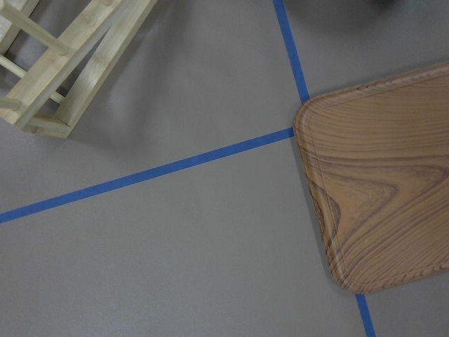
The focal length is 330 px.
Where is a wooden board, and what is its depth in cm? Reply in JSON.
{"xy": [373, 140], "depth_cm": 34.0}
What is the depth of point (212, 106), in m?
0.348
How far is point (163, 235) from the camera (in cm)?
35.2
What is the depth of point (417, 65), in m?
0.348
